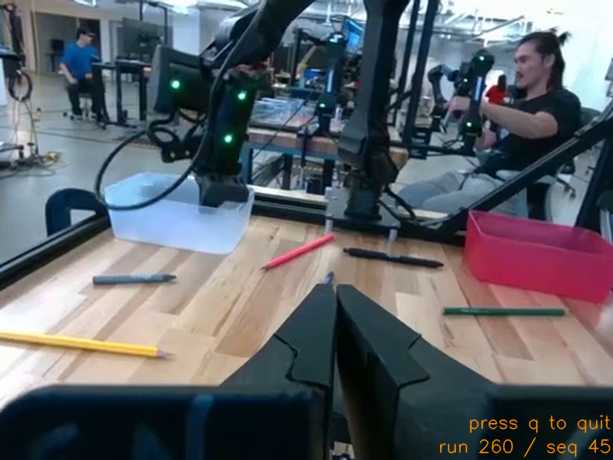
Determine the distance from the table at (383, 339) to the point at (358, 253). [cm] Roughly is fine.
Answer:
54 centimetres
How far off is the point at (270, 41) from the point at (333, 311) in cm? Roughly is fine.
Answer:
50 centimetres
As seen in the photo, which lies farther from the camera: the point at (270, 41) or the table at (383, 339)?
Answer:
the point at (270, 41)
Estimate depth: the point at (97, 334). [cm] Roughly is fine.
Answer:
37 centimetres
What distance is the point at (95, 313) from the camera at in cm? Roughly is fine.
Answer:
40 centimetres
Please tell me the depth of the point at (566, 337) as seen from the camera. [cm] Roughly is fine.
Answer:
46 centimetres
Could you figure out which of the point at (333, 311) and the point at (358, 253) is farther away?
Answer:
the point at (358, 253)
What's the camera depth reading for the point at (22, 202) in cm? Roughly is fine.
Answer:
294 centimetres
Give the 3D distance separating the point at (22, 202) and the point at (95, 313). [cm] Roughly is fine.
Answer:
315 centimetres
